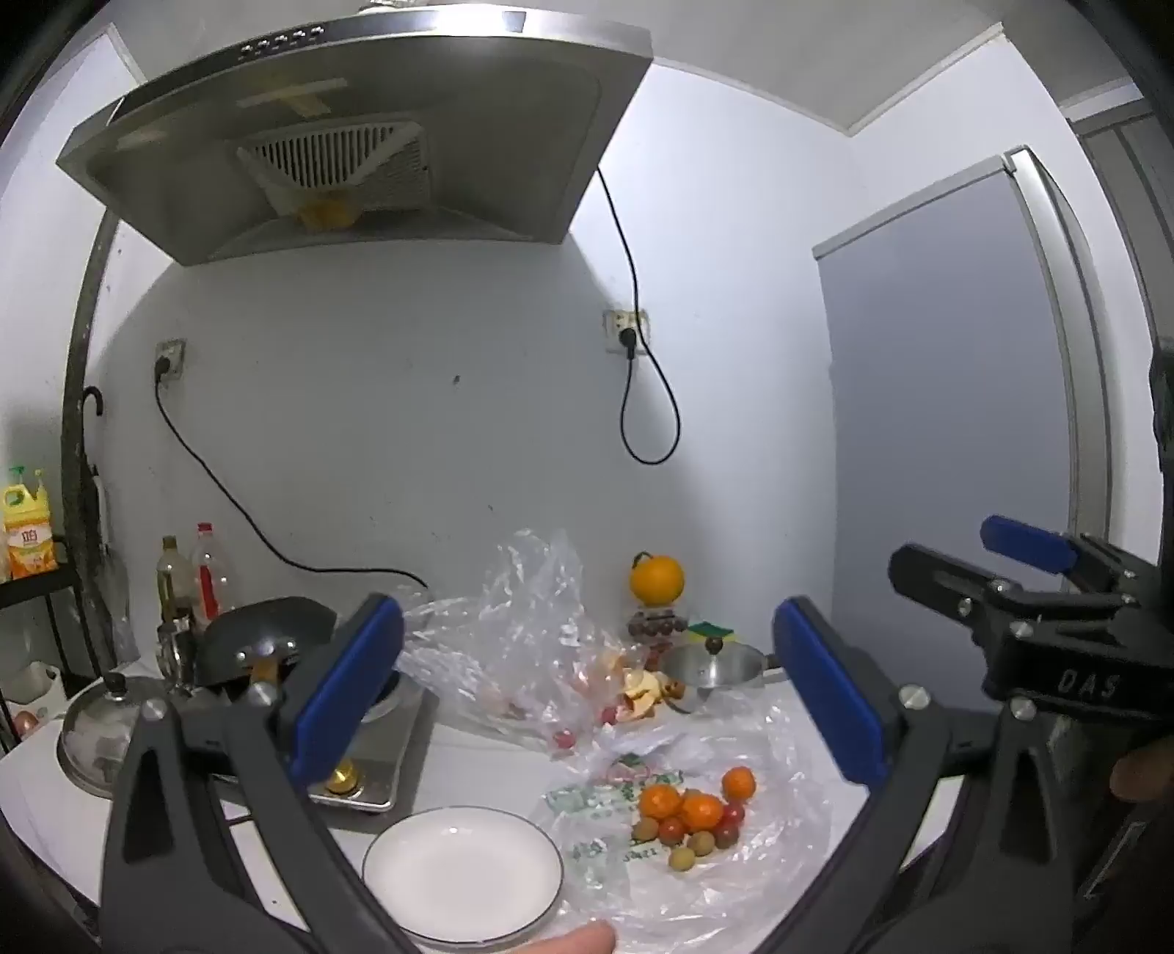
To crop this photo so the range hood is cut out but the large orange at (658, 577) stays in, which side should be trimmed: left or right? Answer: left
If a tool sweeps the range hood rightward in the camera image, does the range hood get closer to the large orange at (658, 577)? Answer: yes
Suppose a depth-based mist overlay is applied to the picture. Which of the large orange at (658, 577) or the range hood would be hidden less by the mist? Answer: the range hood
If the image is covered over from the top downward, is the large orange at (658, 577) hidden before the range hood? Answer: no
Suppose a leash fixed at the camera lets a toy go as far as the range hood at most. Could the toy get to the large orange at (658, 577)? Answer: no
